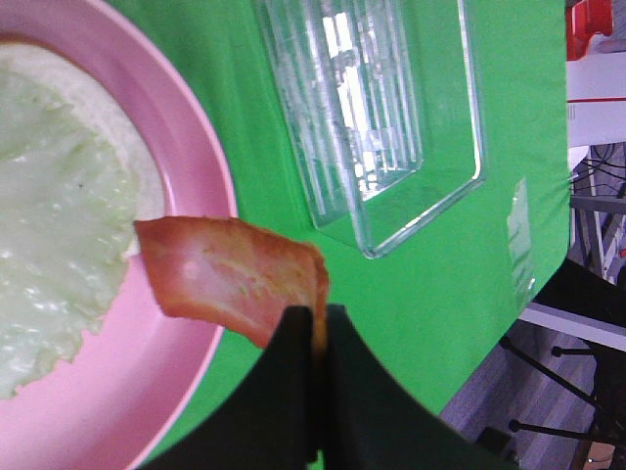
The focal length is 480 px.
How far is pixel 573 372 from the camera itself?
2830 millimetres

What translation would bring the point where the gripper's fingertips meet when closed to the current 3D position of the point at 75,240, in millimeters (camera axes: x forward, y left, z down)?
(57, 86, -22)

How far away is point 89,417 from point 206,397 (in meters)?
0.066

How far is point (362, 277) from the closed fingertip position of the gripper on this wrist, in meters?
0.220

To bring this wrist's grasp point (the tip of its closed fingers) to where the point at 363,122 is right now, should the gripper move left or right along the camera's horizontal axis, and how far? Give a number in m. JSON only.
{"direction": "right", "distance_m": 0.034}

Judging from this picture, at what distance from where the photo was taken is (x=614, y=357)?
1.854 m

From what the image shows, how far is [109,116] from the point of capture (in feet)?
0.608

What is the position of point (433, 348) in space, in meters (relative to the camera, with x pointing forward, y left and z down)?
(0.416, -0.105, 0.116)

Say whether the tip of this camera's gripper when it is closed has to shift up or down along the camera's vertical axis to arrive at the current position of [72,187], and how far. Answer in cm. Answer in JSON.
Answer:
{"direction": "up", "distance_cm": 4.1}

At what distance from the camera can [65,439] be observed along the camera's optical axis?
0.653ft

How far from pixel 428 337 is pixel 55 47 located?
344 millimetres

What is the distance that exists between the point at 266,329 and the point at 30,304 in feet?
0.306

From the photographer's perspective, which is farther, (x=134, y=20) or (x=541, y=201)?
(x=541, y=201)

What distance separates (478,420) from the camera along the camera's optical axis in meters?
2.129

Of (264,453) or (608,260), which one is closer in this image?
(264,453)

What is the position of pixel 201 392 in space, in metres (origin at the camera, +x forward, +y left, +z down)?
(0.256, 0.058, 0.094)

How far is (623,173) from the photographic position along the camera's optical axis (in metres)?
2.754

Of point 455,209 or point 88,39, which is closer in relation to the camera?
point 88,39

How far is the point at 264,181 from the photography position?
0.874 ft

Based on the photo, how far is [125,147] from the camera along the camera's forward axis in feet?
0.621

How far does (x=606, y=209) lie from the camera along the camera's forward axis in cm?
236.5

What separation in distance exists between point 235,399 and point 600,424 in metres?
2.354

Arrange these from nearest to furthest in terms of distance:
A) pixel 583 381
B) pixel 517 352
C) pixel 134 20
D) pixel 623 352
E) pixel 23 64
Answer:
pixel 23 64 < pixel 134 20 < pixel 623 352 < pixel 517 352 < pixel 583 381

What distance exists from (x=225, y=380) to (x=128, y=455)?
2.84 inches

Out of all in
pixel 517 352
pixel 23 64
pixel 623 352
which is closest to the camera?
pixel 23 64

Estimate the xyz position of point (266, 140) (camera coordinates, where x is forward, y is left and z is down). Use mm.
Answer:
(264, 24, -40)

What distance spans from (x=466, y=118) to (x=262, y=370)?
0.287 metres
